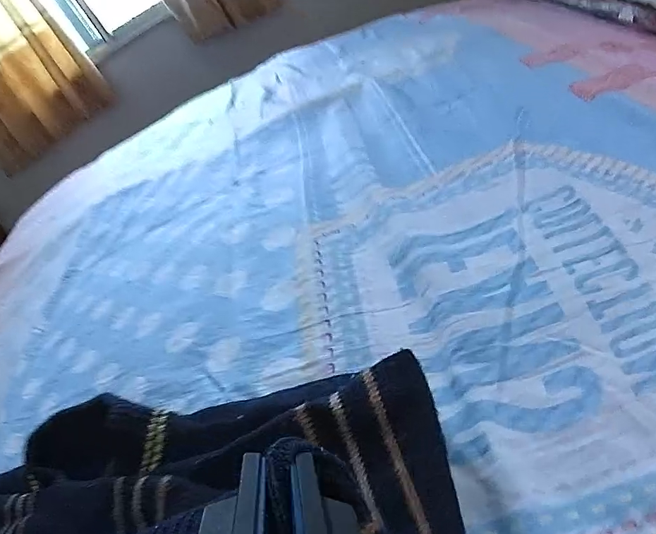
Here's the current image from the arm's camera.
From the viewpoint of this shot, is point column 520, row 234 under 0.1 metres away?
No
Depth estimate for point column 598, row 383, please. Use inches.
About 7 inches
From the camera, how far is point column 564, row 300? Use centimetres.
About 22 centimetres
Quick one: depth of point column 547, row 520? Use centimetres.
About 14 centimetres
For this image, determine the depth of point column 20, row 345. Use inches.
About 18 inches
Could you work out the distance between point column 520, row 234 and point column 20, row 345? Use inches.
About 23 inches
